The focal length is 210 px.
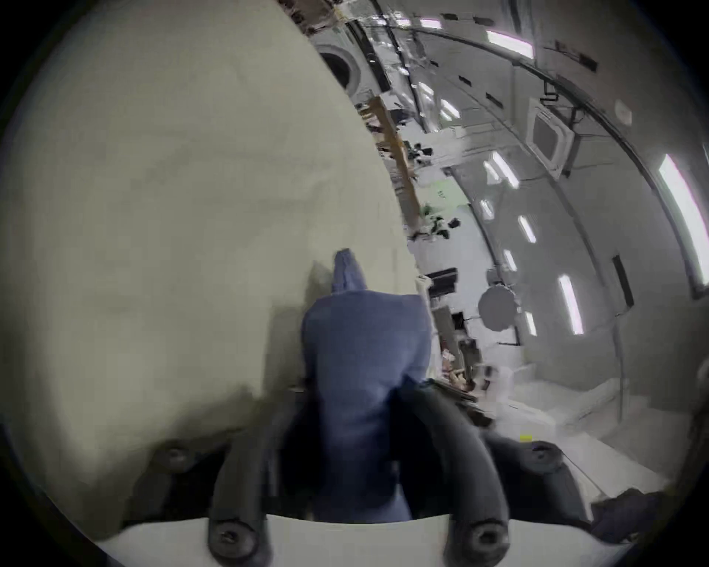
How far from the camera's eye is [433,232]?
394.6cm

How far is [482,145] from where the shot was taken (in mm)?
5145

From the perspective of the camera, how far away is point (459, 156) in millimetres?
5572

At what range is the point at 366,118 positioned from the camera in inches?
49.49

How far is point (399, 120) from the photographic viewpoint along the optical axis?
1650mm

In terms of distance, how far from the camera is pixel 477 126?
198.74 inches
